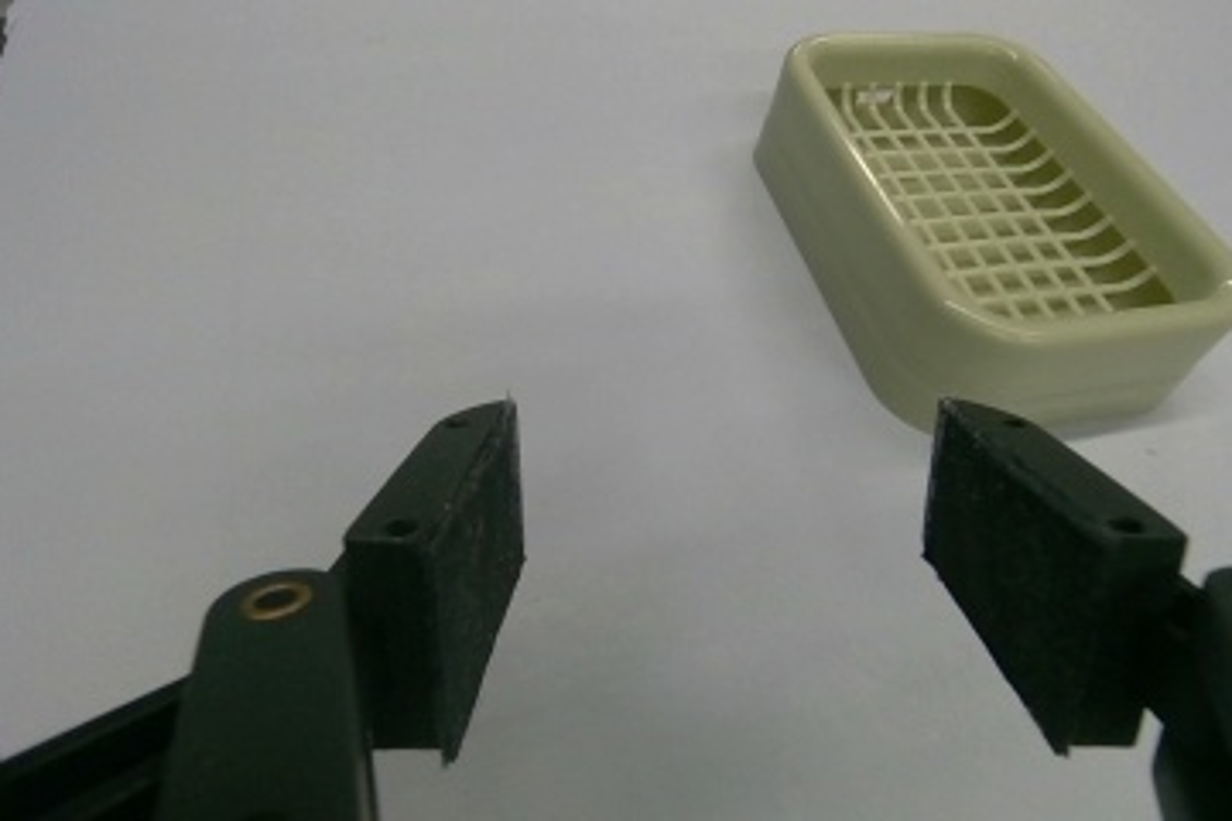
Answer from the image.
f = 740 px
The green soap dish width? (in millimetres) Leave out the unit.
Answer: 129
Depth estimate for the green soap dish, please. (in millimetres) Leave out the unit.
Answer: 182
